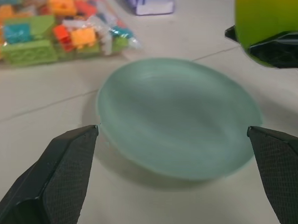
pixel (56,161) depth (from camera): 65 mm
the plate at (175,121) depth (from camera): 265 mm
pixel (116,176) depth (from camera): 209 mm
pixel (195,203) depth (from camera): 200 mm
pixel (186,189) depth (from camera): 210 mm
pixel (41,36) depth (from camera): 278 mm
